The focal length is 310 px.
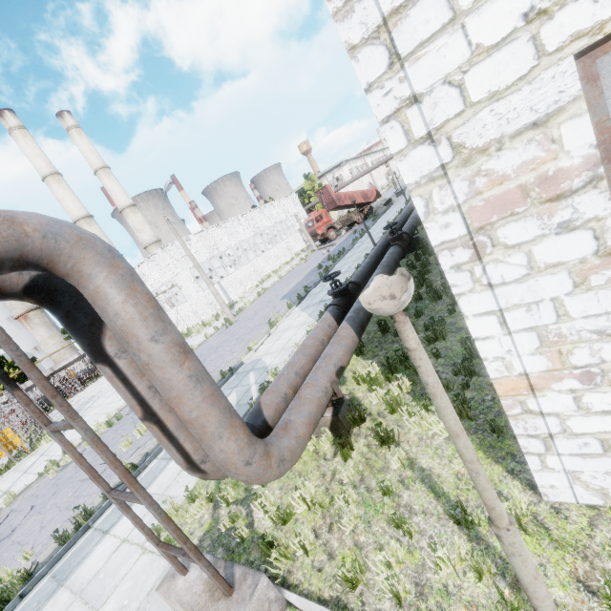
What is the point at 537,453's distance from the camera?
3.11 meters

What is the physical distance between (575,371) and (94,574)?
8.77 m

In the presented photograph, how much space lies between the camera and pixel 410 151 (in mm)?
2332

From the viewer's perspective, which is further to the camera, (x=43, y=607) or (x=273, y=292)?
(x=273, y=292)

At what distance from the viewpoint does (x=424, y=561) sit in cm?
342

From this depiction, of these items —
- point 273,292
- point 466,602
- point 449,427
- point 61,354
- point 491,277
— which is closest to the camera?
point 449,427

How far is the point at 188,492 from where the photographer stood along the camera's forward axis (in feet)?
20.7

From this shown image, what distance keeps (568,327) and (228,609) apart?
4517 mm

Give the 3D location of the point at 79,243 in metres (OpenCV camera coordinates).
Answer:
(-2.30, -0.63, 3.12)

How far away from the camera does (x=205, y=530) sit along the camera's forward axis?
5.56m

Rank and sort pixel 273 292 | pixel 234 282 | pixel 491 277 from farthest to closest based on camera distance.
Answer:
pixel 234 282 > pixel 273 292 > pixel 491 277

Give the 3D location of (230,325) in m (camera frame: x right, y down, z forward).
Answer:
(-5.34, 1.40, 21.78)

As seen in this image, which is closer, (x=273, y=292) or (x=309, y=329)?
(x=309, y=329)

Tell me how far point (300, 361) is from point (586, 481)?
16.1 feet

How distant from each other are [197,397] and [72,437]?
18580mm

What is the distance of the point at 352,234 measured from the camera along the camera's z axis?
31.7 meters

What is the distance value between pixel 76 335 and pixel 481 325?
4.67 m

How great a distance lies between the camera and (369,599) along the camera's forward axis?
3.38 metres

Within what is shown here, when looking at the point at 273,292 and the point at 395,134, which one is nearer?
the point at 395,134

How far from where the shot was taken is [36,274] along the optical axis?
11.9 feet

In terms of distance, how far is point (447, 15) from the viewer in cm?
191

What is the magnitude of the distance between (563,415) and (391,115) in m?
3.02

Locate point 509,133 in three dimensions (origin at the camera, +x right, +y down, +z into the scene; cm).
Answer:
(136, -115, 204)
